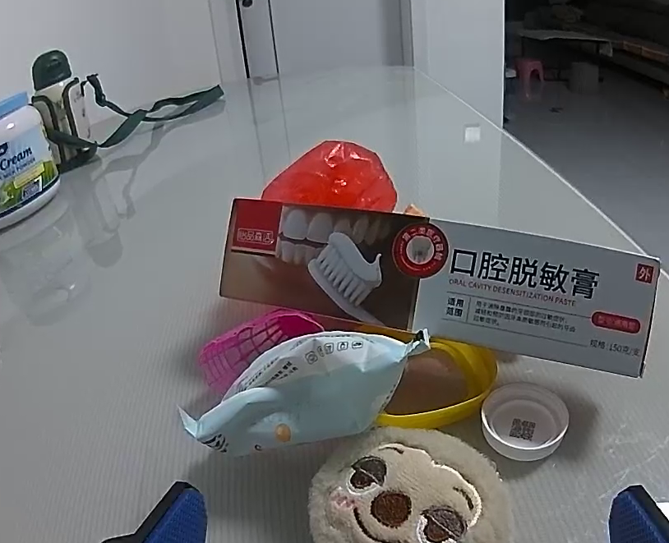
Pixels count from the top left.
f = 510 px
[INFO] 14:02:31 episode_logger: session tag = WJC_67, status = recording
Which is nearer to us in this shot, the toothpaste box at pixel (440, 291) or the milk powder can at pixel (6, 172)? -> the toothpaste box
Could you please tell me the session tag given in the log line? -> The session tag is WJC_67.
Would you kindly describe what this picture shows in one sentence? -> A pile of objects, including a boxed oral desensitization paste, a light blue packet, a red plastic bag, a yellow ring, a pink mesh item, a white cap and a plush toy with a face, sits on a shiny pale table, with a bottle and a tub further back on the left.
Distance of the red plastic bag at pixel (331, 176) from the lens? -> 286 mm
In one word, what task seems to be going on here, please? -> Picking
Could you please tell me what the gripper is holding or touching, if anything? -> The gripper does not appear to be holding anything, as its two blue fingertips are apart with nothing gripped between them.
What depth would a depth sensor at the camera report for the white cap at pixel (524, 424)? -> 212 mm
